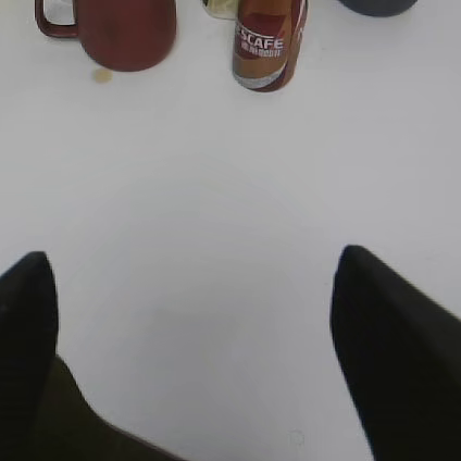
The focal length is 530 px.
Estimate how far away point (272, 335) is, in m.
0.347
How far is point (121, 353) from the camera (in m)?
0.341
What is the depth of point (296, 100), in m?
0.462
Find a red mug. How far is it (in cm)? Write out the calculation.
Location: (119, 36)
Opposite edges: (35, 4), (174, 4)
Size in pixels = 174 - 35 = 139 px
Physical size ≈ 12.2 cm
Depth = focal length × physical size / size in pixels = 530 × 12.2 / 139 = 46.5 cm
